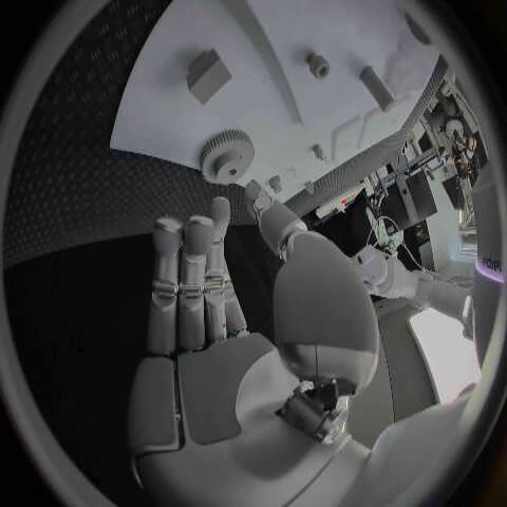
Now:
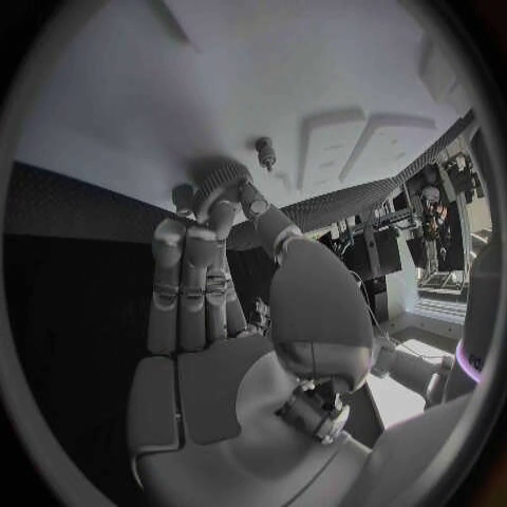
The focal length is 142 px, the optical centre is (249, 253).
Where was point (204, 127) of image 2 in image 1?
[294, 146]
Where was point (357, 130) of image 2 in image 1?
[360, 124]
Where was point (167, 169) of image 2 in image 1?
[272, 167]
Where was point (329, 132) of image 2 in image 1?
[345, 131]
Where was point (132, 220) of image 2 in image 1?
[235, 203]
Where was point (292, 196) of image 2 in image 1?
[329, 166]
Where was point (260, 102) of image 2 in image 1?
[316, 131]
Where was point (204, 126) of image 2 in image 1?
[294, 145]
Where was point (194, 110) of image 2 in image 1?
[292, 140]
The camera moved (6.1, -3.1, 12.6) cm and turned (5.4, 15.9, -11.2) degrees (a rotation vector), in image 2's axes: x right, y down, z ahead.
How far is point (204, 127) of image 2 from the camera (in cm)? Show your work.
Match in image 1: (294, 146)
Lens distortion: too large to triangulate
Depth by eye ~ 7.4 cm
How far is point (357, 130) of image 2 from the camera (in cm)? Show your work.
Match in image 1: (360, 124)
Lens distortion: too large to triangulate
Depth by eye ~ 8.2 cm
